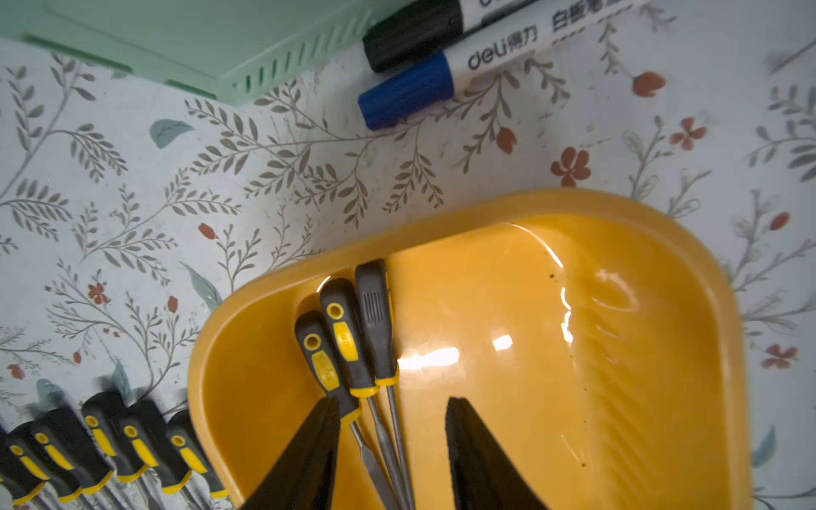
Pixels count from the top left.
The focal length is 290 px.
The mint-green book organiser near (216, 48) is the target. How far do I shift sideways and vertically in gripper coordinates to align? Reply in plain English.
Aligning the claw with the mint-green book organiser near (216, 48) in the gripper's own frame takes 0.059m left and 0.101m up.
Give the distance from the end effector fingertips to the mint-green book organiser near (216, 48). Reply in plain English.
The separation between the fingertips and the mint-green book organiser near (216, 48) measures 0.126m.
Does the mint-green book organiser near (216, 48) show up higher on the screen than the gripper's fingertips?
Yes.
